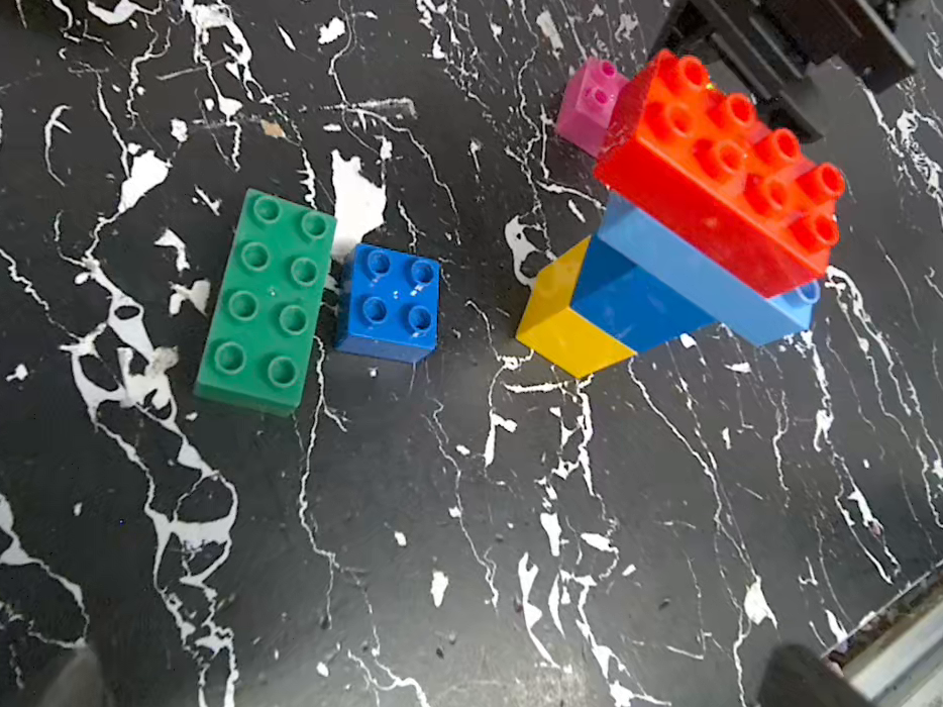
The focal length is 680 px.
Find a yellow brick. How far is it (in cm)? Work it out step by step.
Location: (556, 329)
Edges: (544, 269), (588, 375)
Size in the image = sqrt((588 - 544)^2 + (375 - 269)^2) = 115 px
True size: about 4.2 cm
Depth = focal length * true size / size in the image = 680 * 4.2 / 115 = 24.8 cm
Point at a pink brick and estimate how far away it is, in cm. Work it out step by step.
Location: (597, 81)
Edges: (574, 143), (604, 61)
Size in the image = sqrt((604 - 574)^2 + (143 - 61)^2) = 87 px
True size: about 3.7 cm
Depth = focal length * true size / size in the image = 680 * 3.7 / 87 = 28.9 cm
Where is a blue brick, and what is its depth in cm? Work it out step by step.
Location: (389, 296)
Edges: (341, 298), (437, 308)
Size in the image = sqrt((437 - 341)^2 + (308 - 298)^2) = 97 px
True size: about 3.3 cm
Depth = focal length * true size / size in the image = 680 * 3.3 / 97 = 23.1 cm
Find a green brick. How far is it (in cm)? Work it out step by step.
Location: (253, 372)
Edges: (245, 406), (294, 204)
Size in the image = sqrt((294 - 245)^2 + (406 - 204)^2) = 208 px
True size: about 6.5 cm
Depth = focal length * true size / size in the image = 680 * 6.5 / 208 = 21.2 cm
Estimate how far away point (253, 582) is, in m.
0.206
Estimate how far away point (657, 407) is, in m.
0.285
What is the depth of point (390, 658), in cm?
21.5
